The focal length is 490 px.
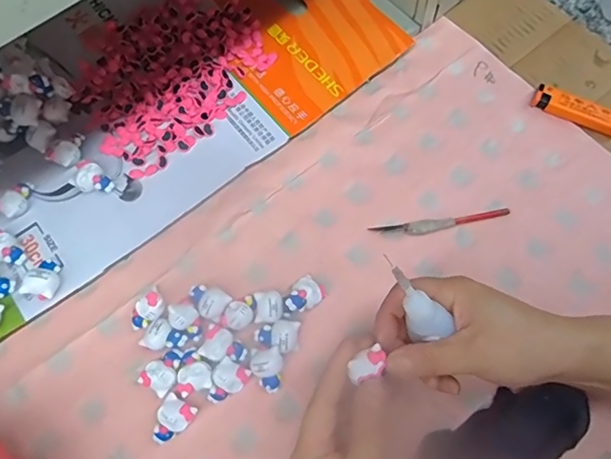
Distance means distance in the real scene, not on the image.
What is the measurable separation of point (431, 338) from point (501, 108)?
0.272 m

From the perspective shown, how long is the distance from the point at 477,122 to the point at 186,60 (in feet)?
0.940

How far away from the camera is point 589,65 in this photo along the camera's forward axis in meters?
0.479

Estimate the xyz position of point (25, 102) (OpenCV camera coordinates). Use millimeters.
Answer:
(-243, -110, 424)

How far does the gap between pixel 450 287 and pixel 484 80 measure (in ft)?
0.871

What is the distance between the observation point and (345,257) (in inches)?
16.35

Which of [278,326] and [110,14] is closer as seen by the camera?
[278,326]

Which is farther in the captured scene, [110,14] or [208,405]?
[110,14]

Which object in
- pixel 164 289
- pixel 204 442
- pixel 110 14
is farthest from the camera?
pixel 110 14

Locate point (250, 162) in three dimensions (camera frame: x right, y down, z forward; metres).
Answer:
(-0.050, -0.059, 0.435)

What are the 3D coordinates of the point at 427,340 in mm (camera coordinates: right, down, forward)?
(76, 68, 300)

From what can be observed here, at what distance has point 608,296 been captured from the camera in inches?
15.45

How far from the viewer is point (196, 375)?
36.5 cm

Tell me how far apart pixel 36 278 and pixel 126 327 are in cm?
7.7

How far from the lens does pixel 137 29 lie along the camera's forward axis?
0.485m

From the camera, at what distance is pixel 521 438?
33.6cm

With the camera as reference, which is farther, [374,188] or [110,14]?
[110,14]

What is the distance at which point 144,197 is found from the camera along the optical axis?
42.7 cm

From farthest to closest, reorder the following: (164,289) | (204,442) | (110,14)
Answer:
(110,14) → (164,289) → (204,442)

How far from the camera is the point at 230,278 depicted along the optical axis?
0.412 m

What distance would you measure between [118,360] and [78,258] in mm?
91

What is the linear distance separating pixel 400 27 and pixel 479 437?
0.381m

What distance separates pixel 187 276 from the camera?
0.411 meters
